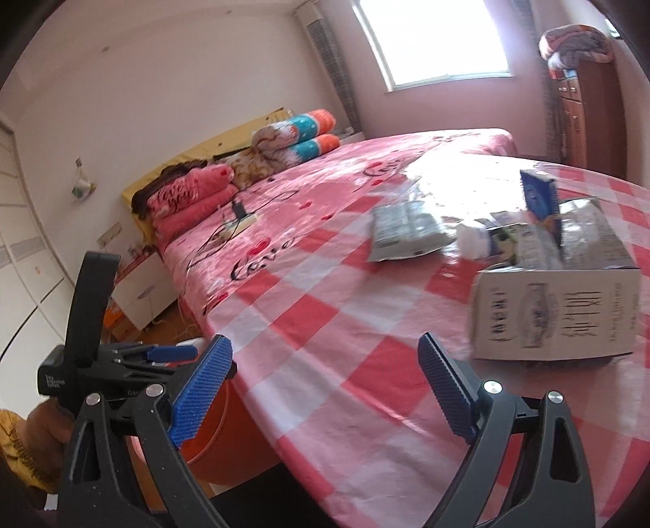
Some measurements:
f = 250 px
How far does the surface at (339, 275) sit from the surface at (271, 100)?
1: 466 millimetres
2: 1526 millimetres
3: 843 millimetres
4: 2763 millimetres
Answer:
4
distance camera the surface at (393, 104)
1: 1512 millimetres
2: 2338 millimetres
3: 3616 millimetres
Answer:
2
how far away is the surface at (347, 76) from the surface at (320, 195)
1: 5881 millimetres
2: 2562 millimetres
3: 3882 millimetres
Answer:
2
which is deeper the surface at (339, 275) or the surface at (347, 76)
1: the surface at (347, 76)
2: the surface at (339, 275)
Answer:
1
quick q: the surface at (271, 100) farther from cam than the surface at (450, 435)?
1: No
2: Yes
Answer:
2
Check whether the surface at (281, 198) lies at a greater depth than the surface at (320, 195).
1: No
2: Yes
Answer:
2
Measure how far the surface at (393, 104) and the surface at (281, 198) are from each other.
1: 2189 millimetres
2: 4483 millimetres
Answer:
1
